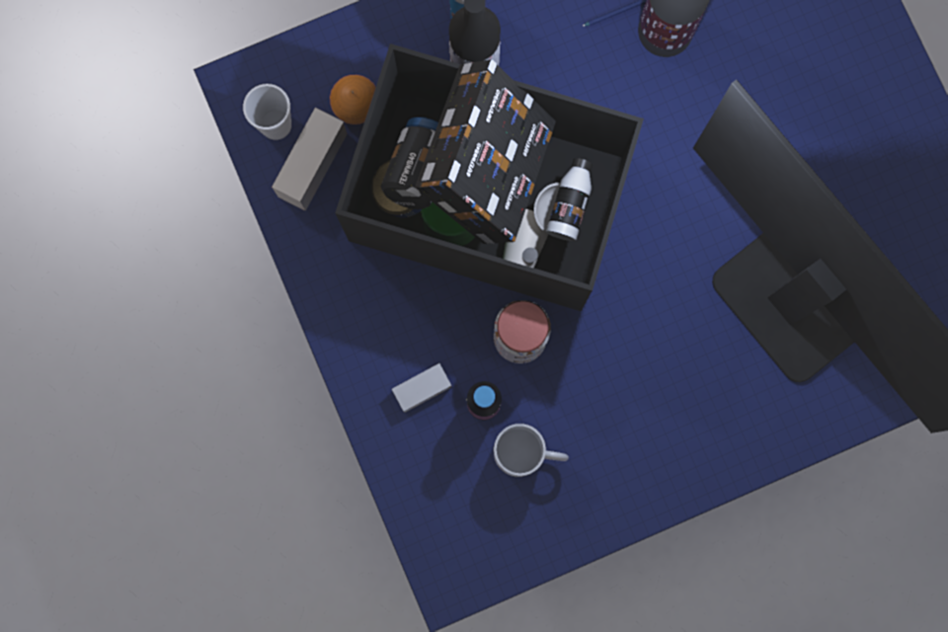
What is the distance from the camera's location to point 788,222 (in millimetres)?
2003

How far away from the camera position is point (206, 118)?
3.035m

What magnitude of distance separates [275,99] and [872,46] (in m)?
0.951

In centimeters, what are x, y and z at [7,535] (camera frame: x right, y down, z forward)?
(-94.1, 44.3, 292.3)

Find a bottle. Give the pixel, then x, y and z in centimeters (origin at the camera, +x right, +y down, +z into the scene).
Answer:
(484, 400), at (1.5, 12.2, 209.7)

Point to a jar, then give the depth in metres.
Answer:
(521, 331), 2.111 metres

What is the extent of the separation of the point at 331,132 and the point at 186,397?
0.938m

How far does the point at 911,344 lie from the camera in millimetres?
1905

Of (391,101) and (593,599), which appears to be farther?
(593,599)

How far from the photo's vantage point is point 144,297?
2986 mm

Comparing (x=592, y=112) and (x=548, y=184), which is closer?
(x=592, y=112)

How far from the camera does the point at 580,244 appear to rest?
7.440 ft

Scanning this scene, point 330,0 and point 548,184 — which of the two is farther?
point 330,0

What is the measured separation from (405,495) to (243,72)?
71.7 cm

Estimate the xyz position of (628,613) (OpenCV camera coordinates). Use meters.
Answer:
(0.309, 0.596, 2.901)

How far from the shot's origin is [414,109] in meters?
2.297

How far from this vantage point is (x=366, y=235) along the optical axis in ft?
7.093

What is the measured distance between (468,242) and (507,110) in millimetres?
274

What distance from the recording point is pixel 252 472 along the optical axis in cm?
293.9
